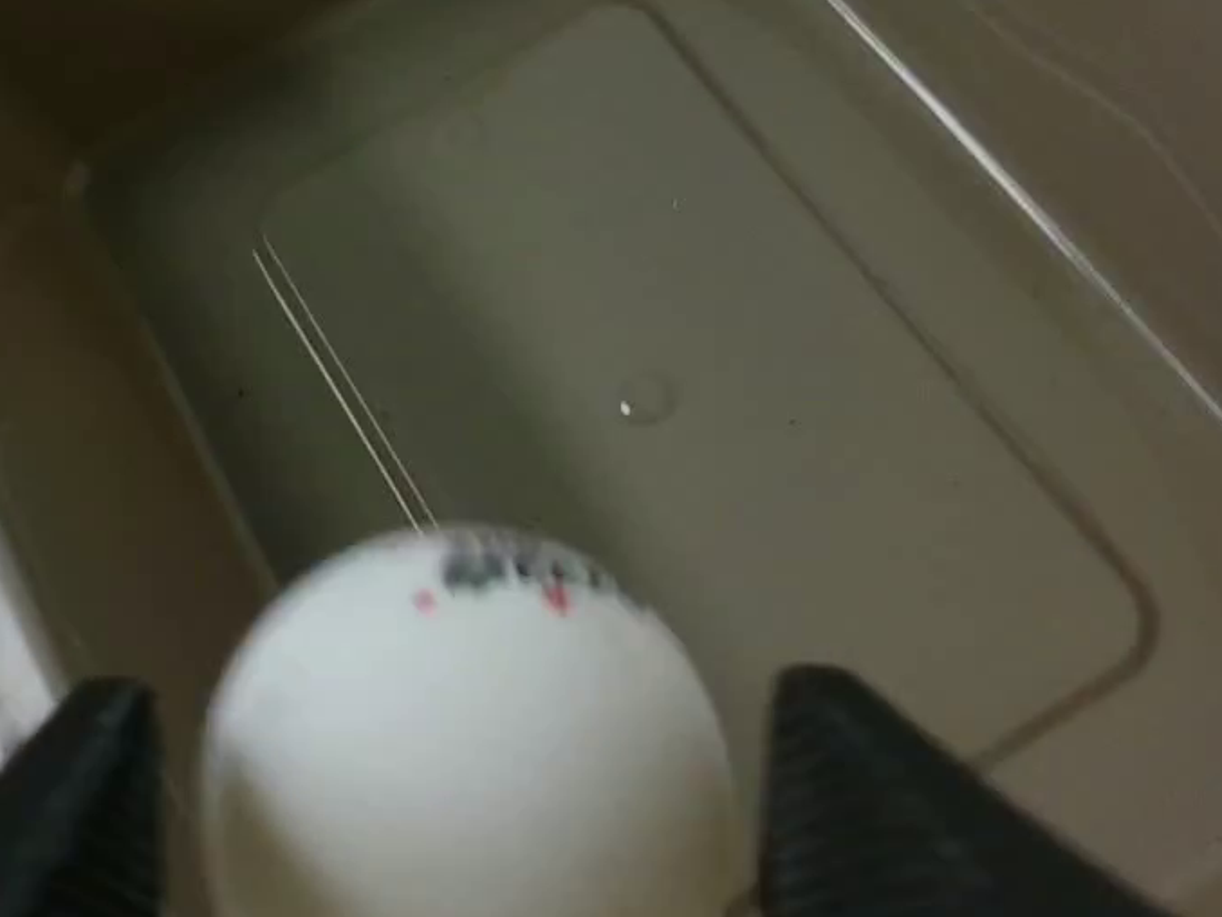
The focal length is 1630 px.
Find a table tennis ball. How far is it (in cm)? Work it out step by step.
Location: (468, 805)
Endpoints: (204, 760), (726, 760)
Span in the image = 726 − 204 = 522 px
Actual span ≈ 3.6 cm
Distance from the camera = focal length × actual span ÷ span in the image = 1630 × 3.6 ÷ 522 = 11.2 cm
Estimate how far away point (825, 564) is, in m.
0.29
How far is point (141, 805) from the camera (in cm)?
11.0
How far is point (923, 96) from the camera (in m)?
0.33
